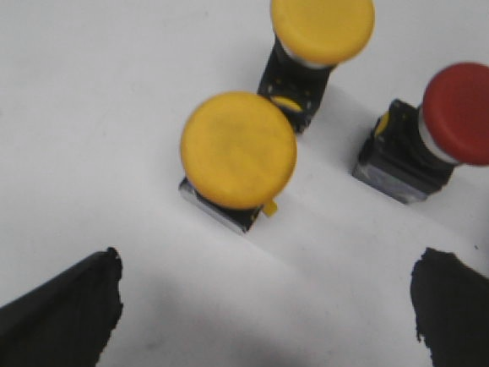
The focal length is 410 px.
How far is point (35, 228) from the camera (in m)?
0.19
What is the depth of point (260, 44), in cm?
22.7
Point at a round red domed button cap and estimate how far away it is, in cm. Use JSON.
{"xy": [474, 114], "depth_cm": 15.0}
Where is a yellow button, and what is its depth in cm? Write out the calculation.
Pixel: (239, 141)
Endpoints: (180, 150), (296, 150)
Span in pixels = 296 − 180 = 116 px
Actual span ≈ 3.8 cm
Depth = focal length × actual span ÷ span in pixels = 410 × 3.8 ÷ 116 = 13.4 cm
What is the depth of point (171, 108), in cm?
21.1
